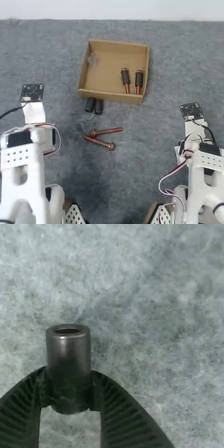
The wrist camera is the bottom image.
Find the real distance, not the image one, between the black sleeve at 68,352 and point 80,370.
10 millimetres
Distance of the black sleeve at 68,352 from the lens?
102 millimetres
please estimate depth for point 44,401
108 millimetres
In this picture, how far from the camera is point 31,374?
112 millimetres
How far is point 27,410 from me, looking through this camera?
94 millimetres
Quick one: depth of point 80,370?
106 millimetres
